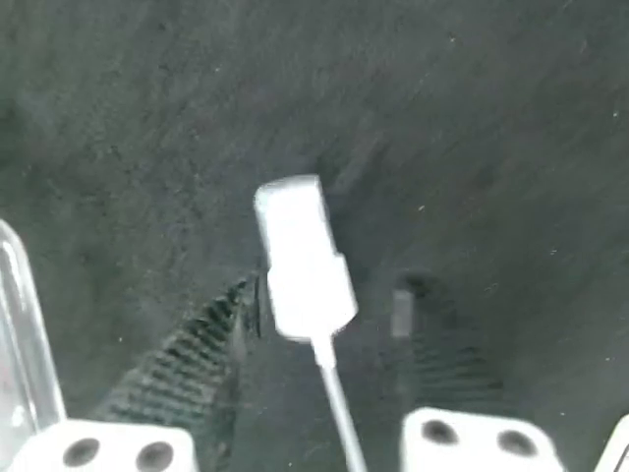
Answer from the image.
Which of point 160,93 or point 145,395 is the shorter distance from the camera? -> point 145,395
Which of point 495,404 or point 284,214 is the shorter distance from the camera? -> point 495,404
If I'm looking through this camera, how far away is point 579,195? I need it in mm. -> 141 mm
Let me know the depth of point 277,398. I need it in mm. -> 155 mm
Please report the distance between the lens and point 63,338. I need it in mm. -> 138 mm
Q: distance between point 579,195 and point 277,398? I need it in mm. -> 119 mm
